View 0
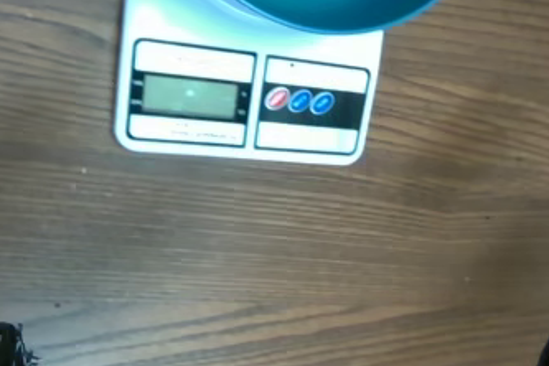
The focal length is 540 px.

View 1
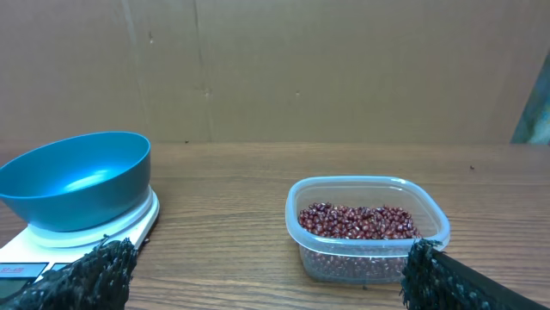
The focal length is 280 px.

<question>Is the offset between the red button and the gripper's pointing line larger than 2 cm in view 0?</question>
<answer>yes</answer>
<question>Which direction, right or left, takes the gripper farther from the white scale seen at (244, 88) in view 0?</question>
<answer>right</answer>
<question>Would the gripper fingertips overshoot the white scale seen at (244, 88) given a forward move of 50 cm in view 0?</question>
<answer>yes</answer>
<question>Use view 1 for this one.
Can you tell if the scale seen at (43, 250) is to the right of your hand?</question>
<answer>no</answer>
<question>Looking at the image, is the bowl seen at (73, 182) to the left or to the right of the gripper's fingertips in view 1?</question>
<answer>left</answer>
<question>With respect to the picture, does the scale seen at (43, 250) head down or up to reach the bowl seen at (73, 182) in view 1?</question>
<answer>up</answer>
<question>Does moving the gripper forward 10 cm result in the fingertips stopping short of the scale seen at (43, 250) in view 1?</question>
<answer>yes</answer>
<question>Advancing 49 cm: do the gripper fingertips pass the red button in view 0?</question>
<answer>yes</answer>
